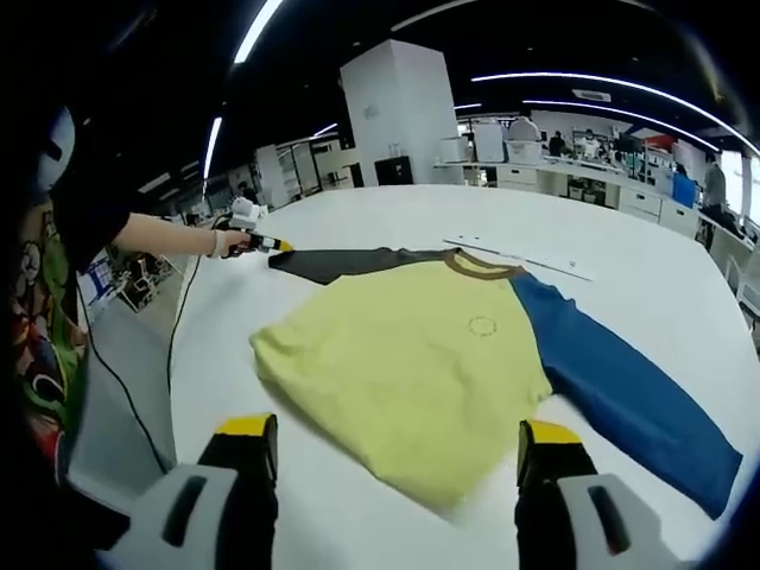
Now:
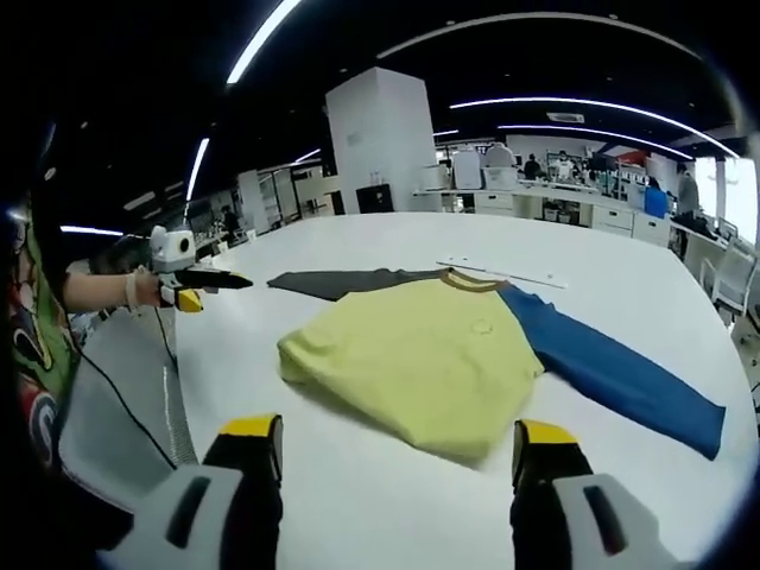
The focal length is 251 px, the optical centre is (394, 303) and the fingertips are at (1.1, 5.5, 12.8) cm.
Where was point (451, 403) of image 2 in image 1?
[427, 430]
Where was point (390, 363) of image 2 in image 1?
[364, 370]
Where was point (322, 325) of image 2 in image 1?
[298, 317]
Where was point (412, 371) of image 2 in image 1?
[388, 382]
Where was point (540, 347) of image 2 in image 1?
[551, 360]
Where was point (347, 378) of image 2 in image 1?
[311, 387]
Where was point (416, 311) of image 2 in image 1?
[408, 302]
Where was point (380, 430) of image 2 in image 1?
[345, 453]
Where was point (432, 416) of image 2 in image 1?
[404, 442]
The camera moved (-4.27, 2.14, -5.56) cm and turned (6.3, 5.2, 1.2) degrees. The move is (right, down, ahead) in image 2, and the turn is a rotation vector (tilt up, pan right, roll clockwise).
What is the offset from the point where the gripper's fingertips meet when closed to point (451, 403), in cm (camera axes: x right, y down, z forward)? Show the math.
In image 1: (427, 430)
Lens distortion: small
Without the rotation = (427, 430) rotated by (-6.3, -5.2, -1.2) degrees = (408, 465)
Parallax in y = 465 - 403 = 62 px
Pixels from centre = 465 - 303 = 162 px
Depth = (focal length * move down - pixels from centre * move ahead) / parallax = (251 * 2.14 - 162 * (-5.56)) / 62 = (537.14 - (-900.72)) / 62 = 1437.86 / 62 = 23.2 cm
Right of the camera ≈ 5.8 cm
Down from the camera ≈ 10.0 cm
From the fingertips = (right, down, depth) - fingertips = (5.8, 10.0, 23.2) - (1.1, 5.5, 12.8) = (4.7, 4.5, 10.4) cm
Is that point where the fingertips would close? no
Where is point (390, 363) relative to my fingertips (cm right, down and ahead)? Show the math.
In image 1: (364, 370)
Lens distortion: small
Without the rotation = (364, 370) rotated by (-6.3, -5.2, -1.2) degrees = (341, 403)
Parallax in x = 341 - 390 = -49 px
Pixels from centre = 341 - 394 = -53 px
Depth = (focal length * move right - pixels from centre * move ahead) / parallax = (251 * (-4.27) - (-53) * (-5.56)) / (-49) = (-1071.77 - 294.68) / (-49) = -1366.45 / (-49) = 27.9 cm
Right of the camera ≈ -0.5 cm
Down from the camera ≈ 6.9 cm
From the fingertips = (right, down, depth) - fingertips = (-0.5, 6.9, 27.9) - (1.1, 5.5, 12.8) = (-1.6, 1.4, 15.1) cm
Is that point where the fingertips would close? no
